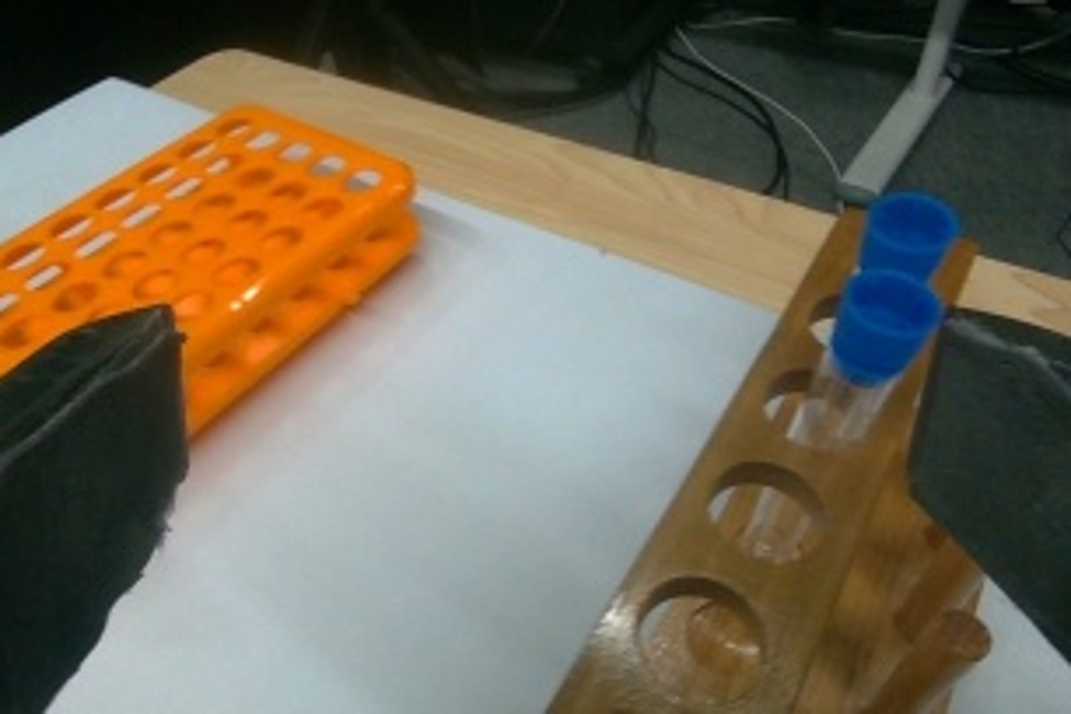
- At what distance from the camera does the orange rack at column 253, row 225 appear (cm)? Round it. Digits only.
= 32
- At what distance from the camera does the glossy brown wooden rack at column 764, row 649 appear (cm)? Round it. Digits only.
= 14
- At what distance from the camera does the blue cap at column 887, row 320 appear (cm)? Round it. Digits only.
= 14
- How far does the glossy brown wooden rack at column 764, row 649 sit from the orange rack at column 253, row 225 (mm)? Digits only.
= 247
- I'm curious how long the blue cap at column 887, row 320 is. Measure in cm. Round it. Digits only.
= 2
